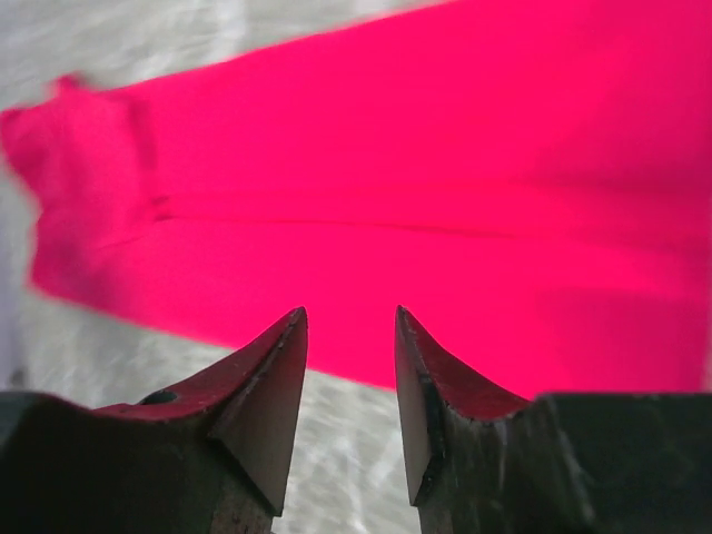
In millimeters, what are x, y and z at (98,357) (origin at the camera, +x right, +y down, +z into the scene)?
(-322, 112, 524)

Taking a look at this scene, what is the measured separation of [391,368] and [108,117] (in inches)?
13.83

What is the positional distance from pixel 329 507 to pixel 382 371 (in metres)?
0.149

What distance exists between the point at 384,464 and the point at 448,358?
0.857ft

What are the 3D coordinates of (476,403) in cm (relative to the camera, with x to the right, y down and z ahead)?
(1.8, 2.3, 7.2)

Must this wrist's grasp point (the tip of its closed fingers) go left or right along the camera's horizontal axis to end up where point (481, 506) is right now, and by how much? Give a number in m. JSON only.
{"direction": "right", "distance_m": 0.019}

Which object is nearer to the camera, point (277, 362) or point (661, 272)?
point (277, 362)

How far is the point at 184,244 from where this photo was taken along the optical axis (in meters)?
0.383

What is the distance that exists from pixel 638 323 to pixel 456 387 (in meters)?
0.186

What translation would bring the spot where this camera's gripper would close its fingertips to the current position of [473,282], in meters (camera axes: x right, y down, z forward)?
(0.070, -0.008, 0.112)

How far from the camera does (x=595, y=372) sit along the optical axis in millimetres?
236

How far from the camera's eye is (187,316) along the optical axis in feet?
1.321

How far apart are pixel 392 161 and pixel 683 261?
0.162 metres

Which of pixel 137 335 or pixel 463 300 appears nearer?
pixel 463 300

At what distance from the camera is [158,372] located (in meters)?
0.461

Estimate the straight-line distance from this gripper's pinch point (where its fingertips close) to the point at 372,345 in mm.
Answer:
162

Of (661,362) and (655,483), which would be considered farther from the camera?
(661,362)

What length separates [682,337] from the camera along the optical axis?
21.2 cm

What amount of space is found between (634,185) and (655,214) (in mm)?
17

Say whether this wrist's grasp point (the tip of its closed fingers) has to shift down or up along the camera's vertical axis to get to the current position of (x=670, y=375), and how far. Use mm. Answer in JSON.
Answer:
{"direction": "down", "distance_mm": 37}

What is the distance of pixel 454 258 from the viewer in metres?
0.264

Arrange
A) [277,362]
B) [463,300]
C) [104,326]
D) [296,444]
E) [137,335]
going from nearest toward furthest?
1. [277,362]
2. [463,300]
3. [296,444]
4. [137,335]
5. [104,326]

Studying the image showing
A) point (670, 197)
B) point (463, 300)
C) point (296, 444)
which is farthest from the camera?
point (296, 444)

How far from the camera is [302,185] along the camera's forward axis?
1.011 ft

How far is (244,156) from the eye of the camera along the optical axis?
1.081ft

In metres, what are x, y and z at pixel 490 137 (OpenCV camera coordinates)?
(0.068, -0.069, 0.237)

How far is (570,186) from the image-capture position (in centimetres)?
22.4
